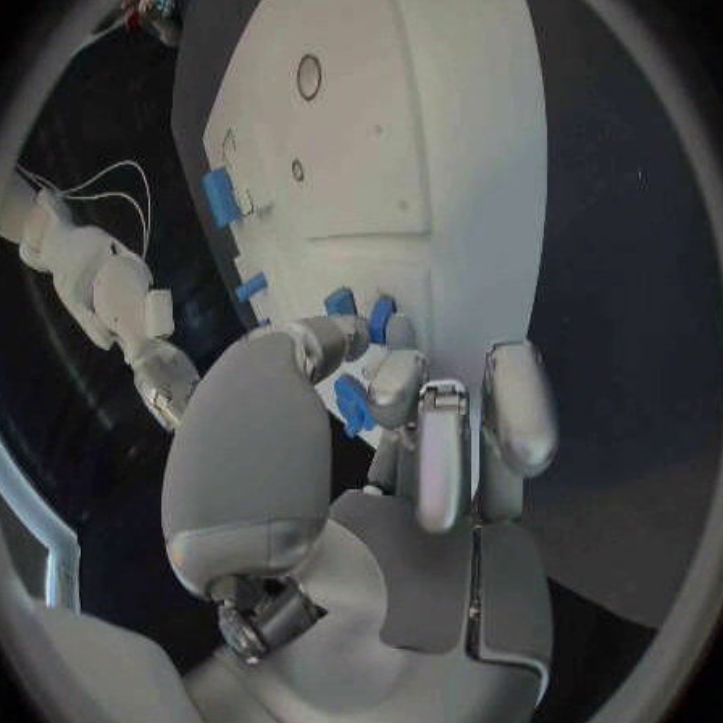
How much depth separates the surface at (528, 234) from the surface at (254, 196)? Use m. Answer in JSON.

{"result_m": 0.096}

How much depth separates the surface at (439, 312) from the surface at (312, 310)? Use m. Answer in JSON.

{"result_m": 0.095}

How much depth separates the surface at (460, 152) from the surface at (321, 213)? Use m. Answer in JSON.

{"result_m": 0.063}

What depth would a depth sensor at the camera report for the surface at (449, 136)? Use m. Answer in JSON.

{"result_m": 0.066}

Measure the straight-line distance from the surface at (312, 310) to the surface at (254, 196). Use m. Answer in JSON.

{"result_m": 0.104}

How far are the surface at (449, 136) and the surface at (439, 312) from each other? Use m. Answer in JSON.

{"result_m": 0.070}

